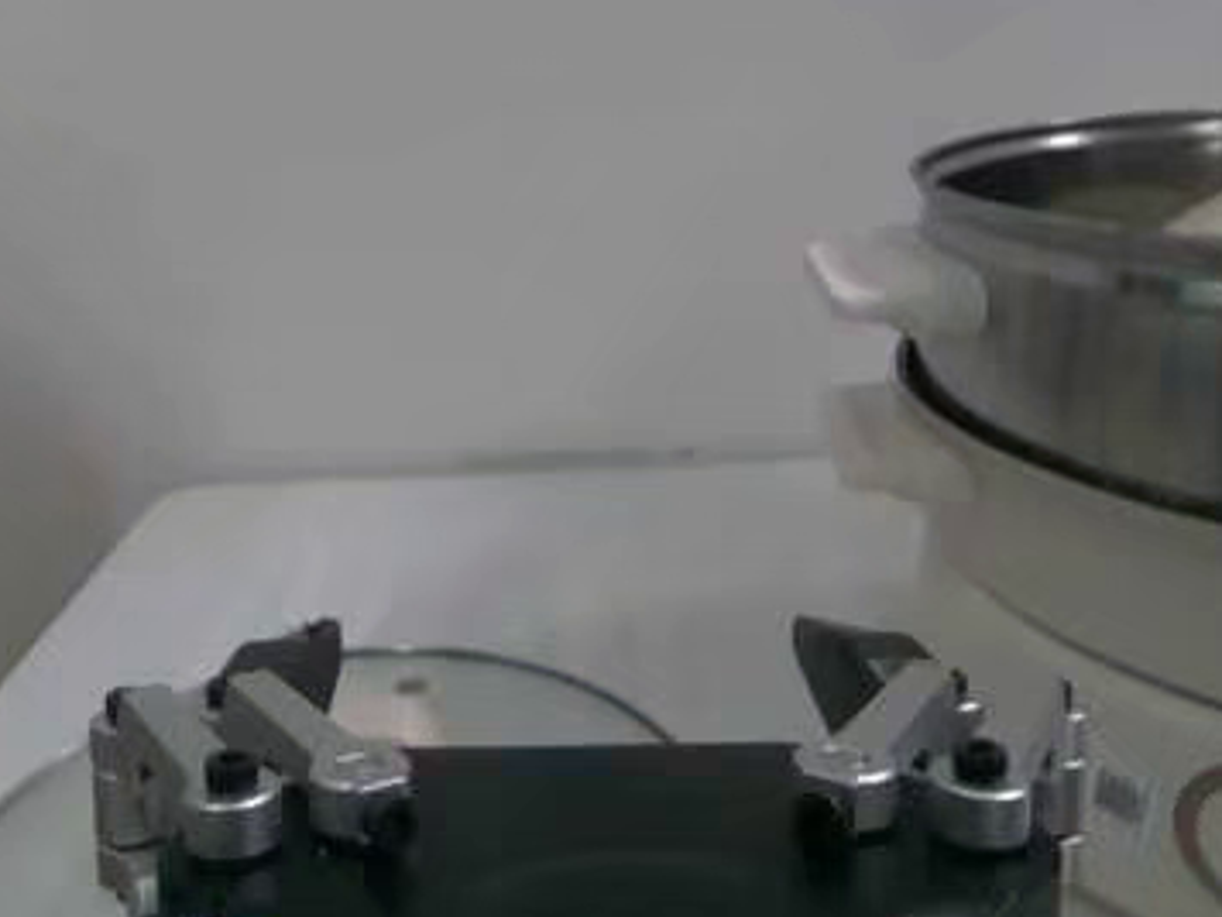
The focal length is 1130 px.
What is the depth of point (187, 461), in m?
0.744
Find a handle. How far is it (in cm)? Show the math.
Position in the image: (894, 283)
Edges: (815, 281), (980, 281)
Apparent span = 980 − 815 = 165 px
Physical span ≈ 5.1 cm
Depth = focal length × physical span ÷ apparent span = 1130 × 5.1 ÷ 165 = 34.9 cm
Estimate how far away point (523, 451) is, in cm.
72.5
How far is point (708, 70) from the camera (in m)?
0.646
